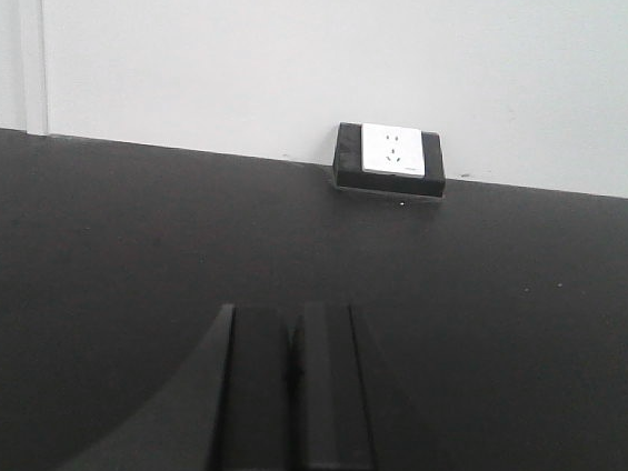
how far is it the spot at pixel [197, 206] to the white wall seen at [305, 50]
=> Approximately 28 cm
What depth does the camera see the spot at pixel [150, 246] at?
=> Approximately 52 cm
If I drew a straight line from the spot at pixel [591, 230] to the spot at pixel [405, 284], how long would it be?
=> Approximately 34 cm
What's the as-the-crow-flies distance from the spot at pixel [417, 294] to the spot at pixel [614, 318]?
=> Approximately 18 cm
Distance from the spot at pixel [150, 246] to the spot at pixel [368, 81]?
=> Approximately 41 cm
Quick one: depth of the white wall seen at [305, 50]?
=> Approximately 74 cm
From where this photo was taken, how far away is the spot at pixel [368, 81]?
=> Approximately 77 cm
